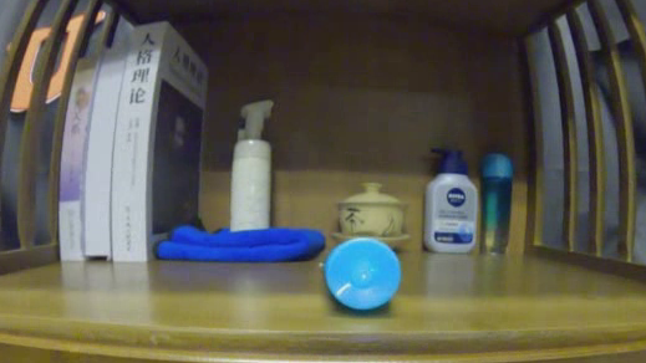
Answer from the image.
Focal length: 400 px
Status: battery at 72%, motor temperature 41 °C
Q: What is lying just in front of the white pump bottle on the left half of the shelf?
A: A blue cloth.
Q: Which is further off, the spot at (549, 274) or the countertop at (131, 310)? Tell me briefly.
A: The spot at (549, 274) sits farther back.
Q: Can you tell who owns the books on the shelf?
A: No, I can't tell who owns the books from this photo.
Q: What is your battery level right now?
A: My battery is at 72%.
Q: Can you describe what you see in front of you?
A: I see a wooden shelf with slatted sides and several items on it. Books stand upright on the left next to a pump bottle and a blue cloth, and a lidded cup and two more bottles stand towards the right. A round, bright blue object lies near the front edge.
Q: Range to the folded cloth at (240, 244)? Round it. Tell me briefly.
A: 33 centimetres or so.
